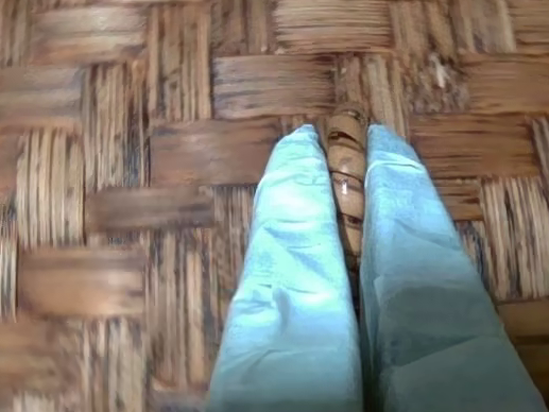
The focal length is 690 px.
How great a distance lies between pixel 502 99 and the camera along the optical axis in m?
0.160

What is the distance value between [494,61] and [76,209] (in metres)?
0.103

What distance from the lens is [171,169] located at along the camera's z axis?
0.150 meters

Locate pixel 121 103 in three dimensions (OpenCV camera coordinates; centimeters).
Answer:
(-3.5, -2.3, 15.4)

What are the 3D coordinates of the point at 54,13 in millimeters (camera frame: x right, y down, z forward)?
(-52, -46, 159)

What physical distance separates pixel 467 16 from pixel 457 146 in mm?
34

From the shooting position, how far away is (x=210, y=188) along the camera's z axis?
0.147 m

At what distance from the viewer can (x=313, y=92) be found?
157 mm

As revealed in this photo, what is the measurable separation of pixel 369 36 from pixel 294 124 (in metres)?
0.029

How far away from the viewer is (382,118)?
0.512 ft

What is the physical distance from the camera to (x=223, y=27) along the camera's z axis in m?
0.160

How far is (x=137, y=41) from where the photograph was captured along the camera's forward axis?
158 millimetres

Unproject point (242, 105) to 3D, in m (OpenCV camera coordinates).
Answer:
(-0.007, -0.023, 0.155)

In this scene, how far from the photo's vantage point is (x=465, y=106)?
15.9cm

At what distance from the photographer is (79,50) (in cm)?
15.7
